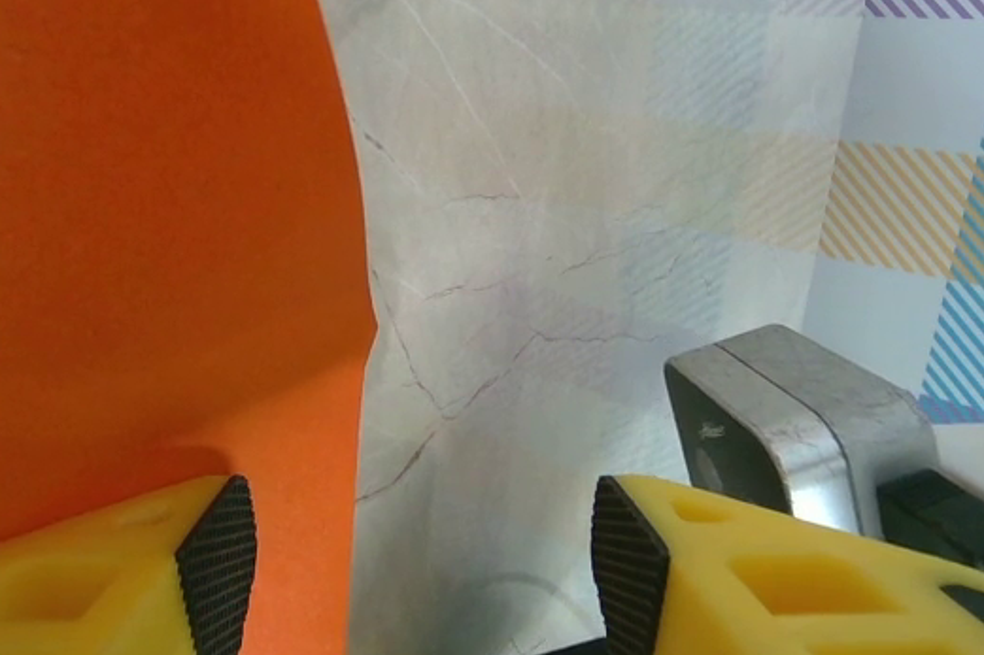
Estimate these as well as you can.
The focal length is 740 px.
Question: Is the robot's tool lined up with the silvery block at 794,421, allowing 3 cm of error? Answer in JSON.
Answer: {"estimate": false}

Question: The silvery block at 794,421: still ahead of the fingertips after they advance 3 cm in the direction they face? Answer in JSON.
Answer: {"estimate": false}

